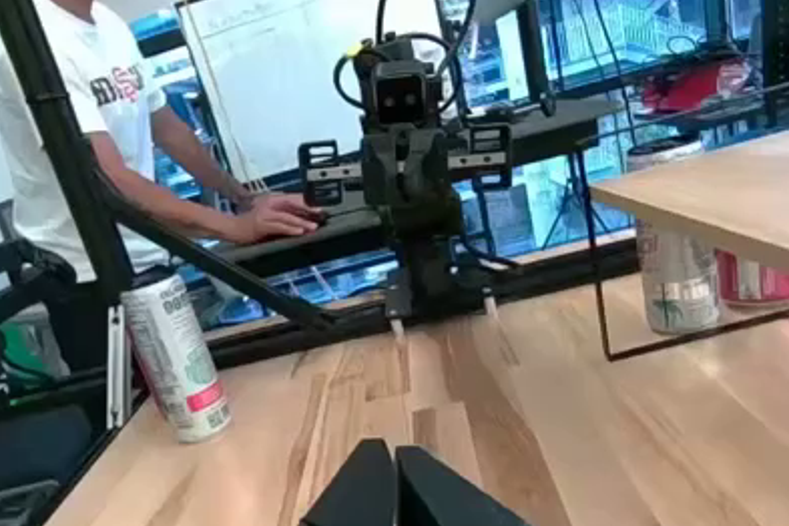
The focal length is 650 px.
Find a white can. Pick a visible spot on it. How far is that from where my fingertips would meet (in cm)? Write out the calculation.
Where the fingertips would meet: at (408, 466), depth ≈ 10.9 cm
White can: at (173, 354), depth ≈ 58.3 cm
Ahead = object depth - fingertip depth = 58.3 - 10.9 = 47.4 cm
Right of the fingertips ≈ -16.4 cm
Down from the fingertips ≈ -2.0 cm
Straight-line distance = sqrt(ahead^2 + right^2 + down^2) = sqrt(47.4^2 + (-16.4)^2 + (-2.0)^2) = 50.2 cm
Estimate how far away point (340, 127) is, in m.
3.35
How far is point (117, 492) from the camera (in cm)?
56.4
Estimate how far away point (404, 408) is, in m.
0.57
